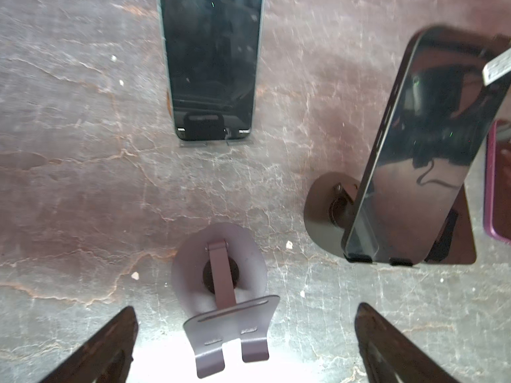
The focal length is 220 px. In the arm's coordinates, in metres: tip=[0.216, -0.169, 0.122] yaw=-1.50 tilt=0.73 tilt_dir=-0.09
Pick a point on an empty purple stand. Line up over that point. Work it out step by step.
Empty purple stand: at (223, 323)
Where the gripper would land: (227, 287)
Offset right in the picture ≈ -0.005 m
Offset up in the picture ≈ -0.015 m
Picture right, in the arm's axes = (cos(yaw), sin(yaw)) = (cos(-1.50), sin(-1.50)) = (0.071, -0.997)
Picture up, in the arm's axes = (-sin(yaw), cos(yaw)) = (0.997, 0.071)
Move = offset right · picture right + offset up · picture up = -0.005 · (0.071, -0.997) + (-0.015) · (0.997, 0.071) = (-0.015, 0.004) m
New position = tip + move = (0.216, -0.169) + (-0.015, 0.004) = (0.201, -0.165) m
Length of the move = √((-0.015)² + 0.004²) = 0.016 m
Already lined up (within 0.02 m)? 0.016 < 0.02, so yes
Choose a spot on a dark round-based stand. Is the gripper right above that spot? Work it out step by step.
Dark round-based stand: at (322, 205)
Where the gripper would land: (227, 287)
Offset right in the picture ≈ 0.100 m
Offset up in the picture ≈ 0.069 m
Picture right, in the arm's axes = (cos(yaw), sin(yaw)) = (cos(-1.50), sin(-1.50)) = (0.071, -0.997)
Picture up, in the arm's axes = (-sin(yaw), cos(yaw)) = (0.997, 0.071)
Move = offset right · picture right + offset up · picture up = 0.100 · (0.071, -0.997) + 0.069 · (0.997, 0.071) = (0.076, -0.095) m
New position = tip + move = (0.216, -0.169) + (0.076, -0.095) = (0.292, -0.264) m
Length of the move = √(0.076² + (-0.095)²) = 0.122 m
Lined up (within 0.02 m)? 0.122 ≥ 0.02, so no
